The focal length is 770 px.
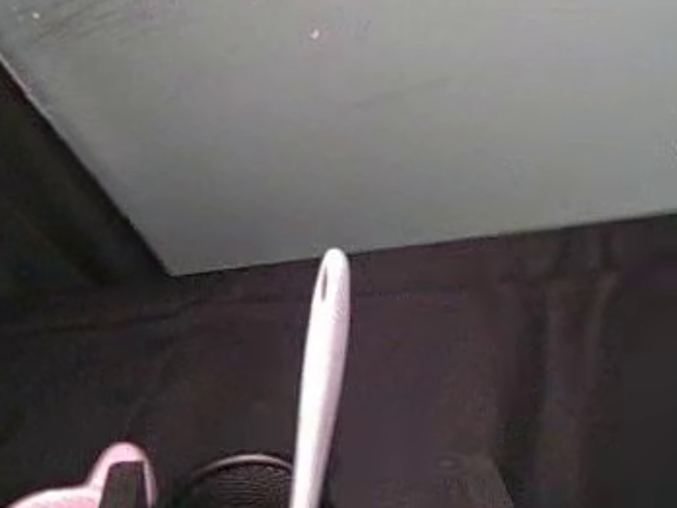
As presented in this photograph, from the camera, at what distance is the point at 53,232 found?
1.017 metres

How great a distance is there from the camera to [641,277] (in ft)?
1.302

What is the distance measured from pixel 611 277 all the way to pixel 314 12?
18.02 inches

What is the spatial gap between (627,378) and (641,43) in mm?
422

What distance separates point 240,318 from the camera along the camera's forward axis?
525mm

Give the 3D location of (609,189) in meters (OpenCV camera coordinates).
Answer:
(0.271, -0.066, 0.806)

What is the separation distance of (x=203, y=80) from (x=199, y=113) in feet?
0.164

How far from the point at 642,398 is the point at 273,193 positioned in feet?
2.143

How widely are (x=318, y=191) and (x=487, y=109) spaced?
9.42 inches

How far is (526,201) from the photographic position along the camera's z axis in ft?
2.780

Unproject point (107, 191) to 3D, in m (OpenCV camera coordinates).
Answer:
(-0.326, -0.088, 1.052)

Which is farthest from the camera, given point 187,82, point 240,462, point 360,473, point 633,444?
point 187,82

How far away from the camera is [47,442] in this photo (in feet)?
1.732

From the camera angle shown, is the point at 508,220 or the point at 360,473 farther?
the point at 508,220

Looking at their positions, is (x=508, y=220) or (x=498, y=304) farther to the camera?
(x=508, y=220)

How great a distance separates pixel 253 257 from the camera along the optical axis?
1056 millimetres

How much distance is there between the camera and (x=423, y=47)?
74.7 centimetres

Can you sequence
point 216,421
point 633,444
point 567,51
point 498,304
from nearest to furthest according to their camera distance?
point 633,444
point 498,304
point 216,421
point 567,51

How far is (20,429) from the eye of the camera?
0.557 metres

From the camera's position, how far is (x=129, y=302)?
0.611 m

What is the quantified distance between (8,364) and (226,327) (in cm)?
23.6

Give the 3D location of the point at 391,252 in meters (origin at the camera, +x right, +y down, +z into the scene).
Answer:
(0.033, -0.002, 0.495)

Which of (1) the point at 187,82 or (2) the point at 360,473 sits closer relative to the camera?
(2) the point at 360,473
